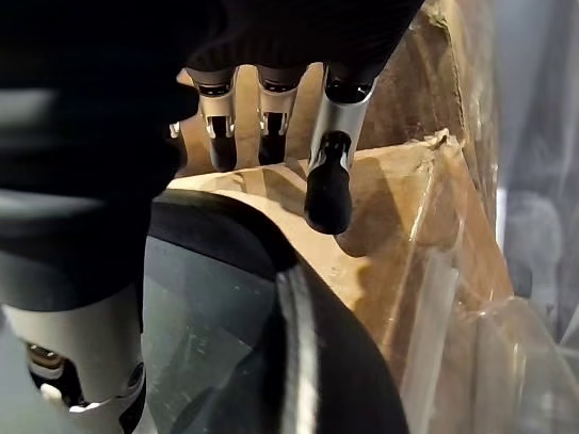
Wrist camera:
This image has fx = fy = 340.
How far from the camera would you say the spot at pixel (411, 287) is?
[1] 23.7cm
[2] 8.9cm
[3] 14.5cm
[3] 14.5cm
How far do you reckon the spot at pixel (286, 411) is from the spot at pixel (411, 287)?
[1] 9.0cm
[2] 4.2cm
[1] 9.0cm
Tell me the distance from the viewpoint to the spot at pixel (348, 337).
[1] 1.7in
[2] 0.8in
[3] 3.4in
[3] 3.4in
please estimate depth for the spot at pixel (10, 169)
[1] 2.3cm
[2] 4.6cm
[2] 4.6cm
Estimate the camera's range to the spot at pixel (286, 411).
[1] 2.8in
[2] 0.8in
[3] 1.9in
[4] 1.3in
[1] 2.8in
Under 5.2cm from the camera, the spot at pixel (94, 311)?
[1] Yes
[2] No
[2] No
